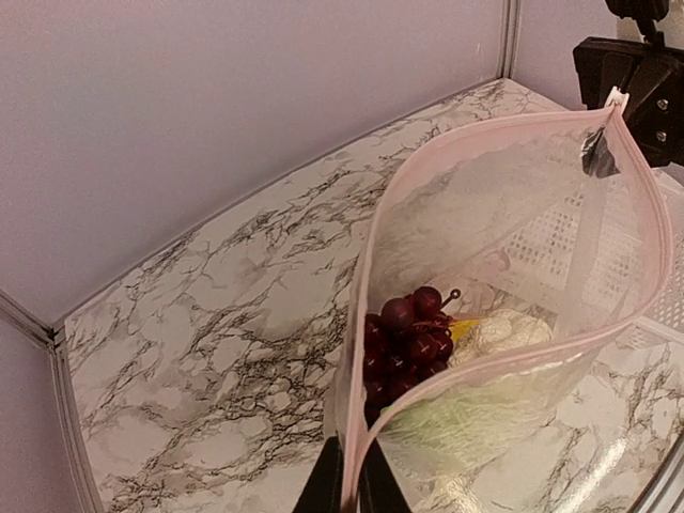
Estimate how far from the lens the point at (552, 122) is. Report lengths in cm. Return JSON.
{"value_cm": 10.0}
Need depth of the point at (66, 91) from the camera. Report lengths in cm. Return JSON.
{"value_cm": 33.9}
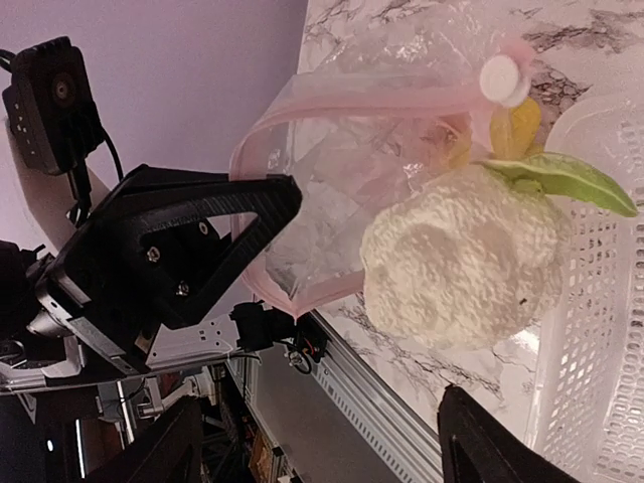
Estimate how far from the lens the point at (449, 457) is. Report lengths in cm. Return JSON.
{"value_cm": 8.1}
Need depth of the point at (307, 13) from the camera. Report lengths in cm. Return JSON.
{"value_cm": 55.6}
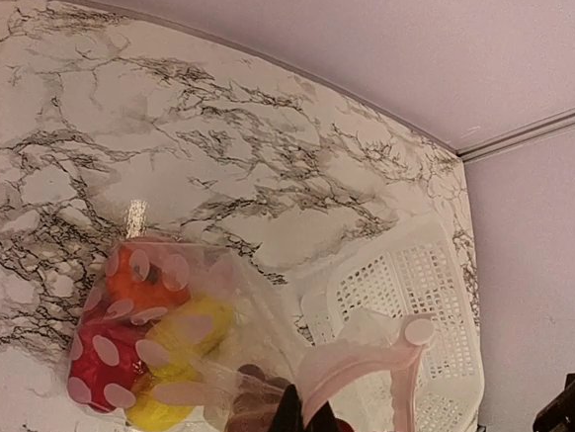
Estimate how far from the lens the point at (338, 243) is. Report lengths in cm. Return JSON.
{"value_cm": 46.7}
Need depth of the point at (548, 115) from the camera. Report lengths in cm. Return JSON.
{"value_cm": 59.4}
